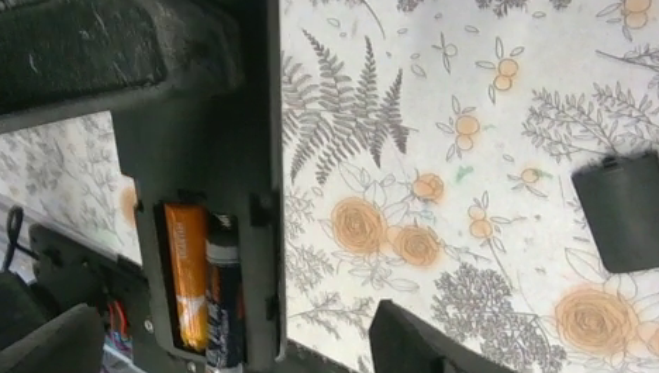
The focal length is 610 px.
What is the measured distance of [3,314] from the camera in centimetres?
45.7

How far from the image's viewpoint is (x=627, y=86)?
315 mm

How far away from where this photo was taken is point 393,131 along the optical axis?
38.0 centimetres

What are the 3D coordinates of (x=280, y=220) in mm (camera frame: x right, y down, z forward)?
(-12, 8, 144)

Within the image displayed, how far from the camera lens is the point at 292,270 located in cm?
45.0

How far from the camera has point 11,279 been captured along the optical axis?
0.484 m

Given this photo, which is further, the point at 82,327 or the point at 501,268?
the point at 501,268

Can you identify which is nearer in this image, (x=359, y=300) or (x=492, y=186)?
(x=492, y=186)

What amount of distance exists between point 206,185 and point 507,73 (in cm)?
24.2

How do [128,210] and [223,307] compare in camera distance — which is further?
[128,210]

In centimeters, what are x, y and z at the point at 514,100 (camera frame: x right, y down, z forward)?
(9.5, -4.4, 34.1)

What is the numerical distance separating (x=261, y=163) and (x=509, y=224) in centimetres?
25.8

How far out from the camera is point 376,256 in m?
0.410

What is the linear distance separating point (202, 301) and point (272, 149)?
0.047 m

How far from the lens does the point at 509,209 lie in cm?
35.9

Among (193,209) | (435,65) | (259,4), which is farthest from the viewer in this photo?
(435,65)

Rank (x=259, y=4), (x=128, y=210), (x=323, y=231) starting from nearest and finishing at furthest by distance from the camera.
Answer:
(x=259, y=4) → (x=323, y=231) → (x=128, y=210)

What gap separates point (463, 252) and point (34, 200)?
17.49 inches

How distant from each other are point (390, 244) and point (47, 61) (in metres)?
0.307

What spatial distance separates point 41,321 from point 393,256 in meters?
0.296

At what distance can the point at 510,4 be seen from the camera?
329 millimetres

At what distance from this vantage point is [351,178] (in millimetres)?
403

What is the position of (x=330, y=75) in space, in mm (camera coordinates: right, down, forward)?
(-1, -68, 390)
